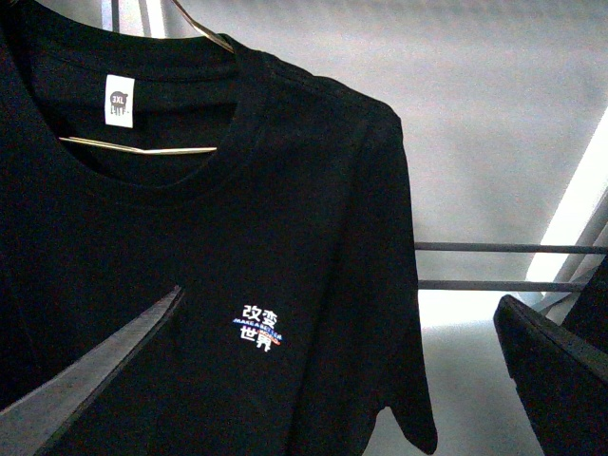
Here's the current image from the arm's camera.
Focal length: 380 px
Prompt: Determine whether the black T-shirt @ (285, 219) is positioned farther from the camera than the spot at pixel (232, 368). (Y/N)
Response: N

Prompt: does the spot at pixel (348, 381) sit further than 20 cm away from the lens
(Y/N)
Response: Y

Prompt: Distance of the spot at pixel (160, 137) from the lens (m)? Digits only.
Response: 0.265

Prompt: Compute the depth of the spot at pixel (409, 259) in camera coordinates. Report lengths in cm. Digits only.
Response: 31.3

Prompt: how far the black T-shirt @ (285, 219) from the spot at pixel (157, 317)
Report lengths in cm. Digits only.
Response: 19.9

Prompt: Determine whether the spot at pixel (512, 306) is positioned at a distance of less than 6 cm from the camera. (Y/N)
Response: N

